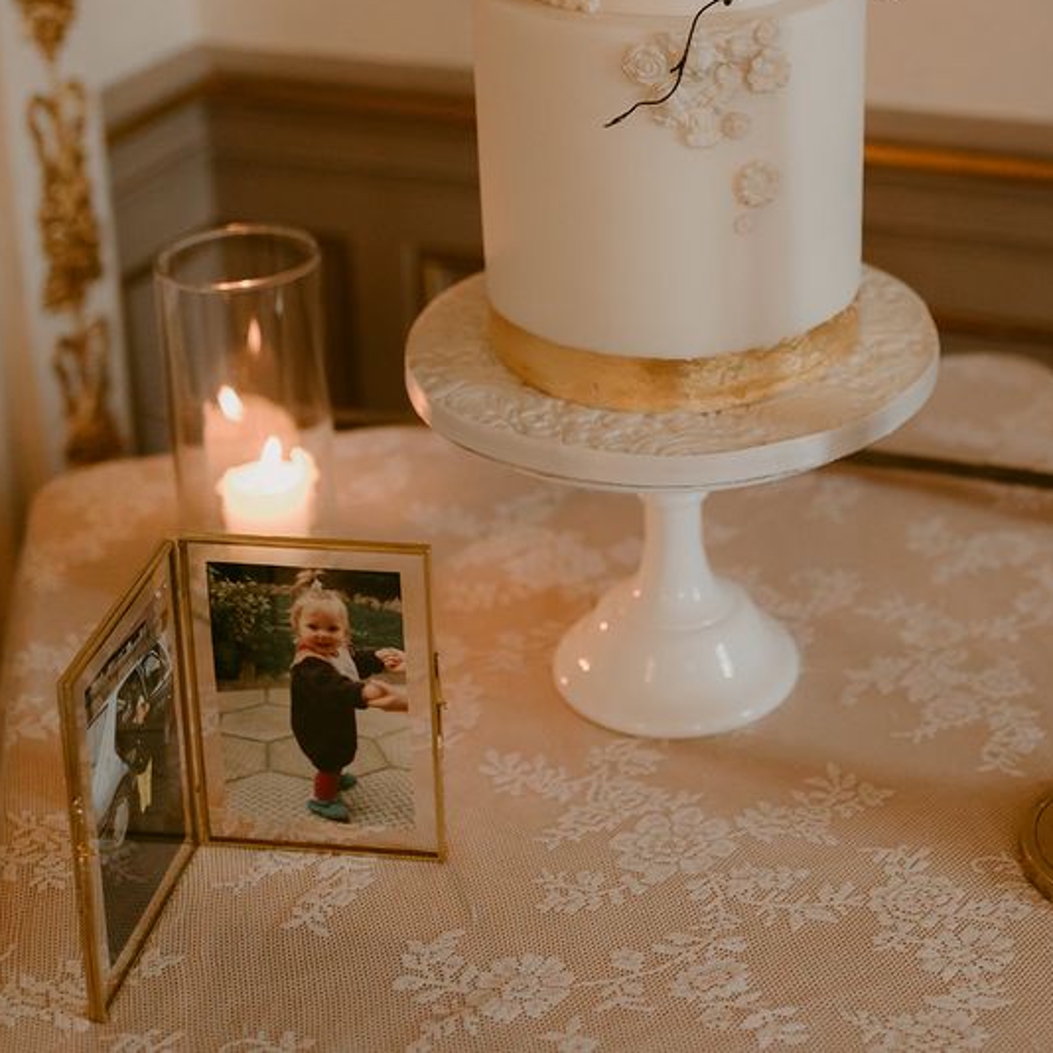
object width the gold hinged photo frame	0.22m
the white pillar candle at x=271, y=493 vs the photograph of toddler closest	the photograph of toddler
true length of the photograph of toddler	0.12m
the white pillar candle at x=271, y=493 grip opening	0.05m
